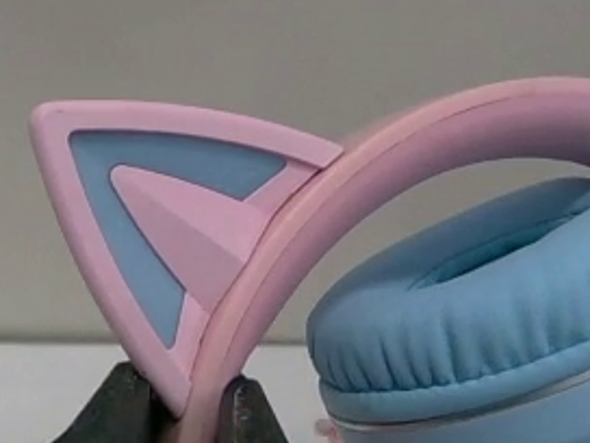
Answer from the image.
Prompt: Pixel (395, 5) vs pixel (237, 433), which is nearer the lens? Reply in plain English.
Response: It's pixel (237, 433).

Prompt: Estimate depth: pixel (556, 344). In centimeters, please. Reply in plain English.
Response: It's about 13.5 centimeters away.

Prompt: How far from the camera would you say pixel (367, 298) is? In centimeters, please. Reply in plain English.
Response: Roughly 15.0 centimeters.

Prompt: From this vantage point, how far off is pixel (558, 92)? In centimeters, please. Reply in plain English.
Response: Pixel (558, 92) sits about 15.3 centimeters away.

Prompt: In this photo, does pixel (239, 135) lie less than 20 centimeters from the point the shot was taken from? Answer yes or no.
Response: yes

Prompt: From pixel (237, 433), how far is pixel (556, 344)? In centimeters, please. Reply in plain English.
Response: Just about 5.5 centimeters.

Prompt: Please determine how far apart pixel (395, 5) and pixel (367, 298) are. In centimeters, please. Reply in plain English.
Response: Close to 53.0 centimeters.

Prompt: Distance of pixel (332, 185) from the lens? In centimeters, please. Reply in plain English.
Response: Roughly 14.0 centimeters.

